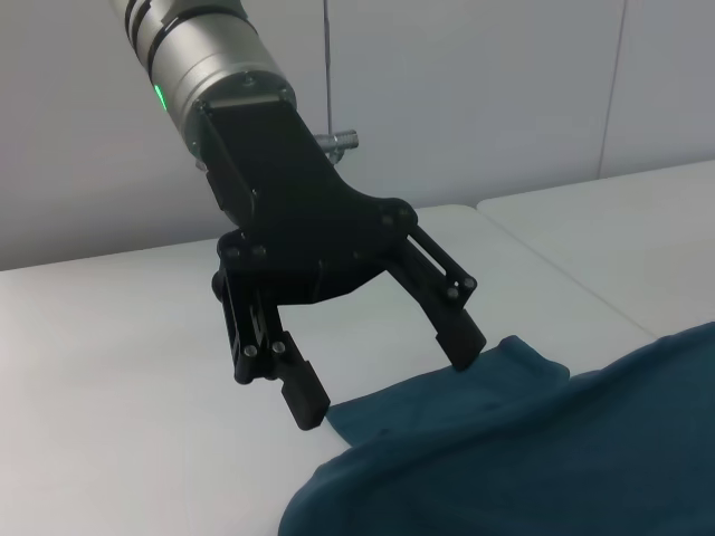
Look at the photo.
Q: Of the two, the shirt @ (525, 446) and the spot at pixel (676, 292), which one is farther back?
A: Of the two, the shirt @ (525, 446) and the spot at pixel (676, 292), the farther is the spot at pixel (676, 292).
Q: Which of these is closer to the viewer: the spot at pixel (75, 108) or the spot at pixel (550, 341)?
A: Of the two, the spot at pixel (75, 108) and the spot at pixel (550, 341), the one nearest the camera is the spot at pixel (550, 341).
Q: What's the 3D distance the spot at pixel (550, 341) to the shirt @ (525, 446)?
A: The segment joining the spot at pixel (550, 341) and the shirt @ (525, 446) has a length of 0.141 metres.
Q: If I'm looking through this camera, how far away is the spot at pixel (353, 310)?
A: The spot at pixel (353, 310) appears at a camera distance of 0.633 metres.
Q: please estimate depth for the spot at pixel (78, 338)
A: The distance from the camera to the spot at pixel (78, 338) is 0.605 metres.
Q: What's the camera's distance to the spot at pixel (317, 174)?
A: The picture puts the spot at pixel (317, 174) at a depth of 0.279 metres.
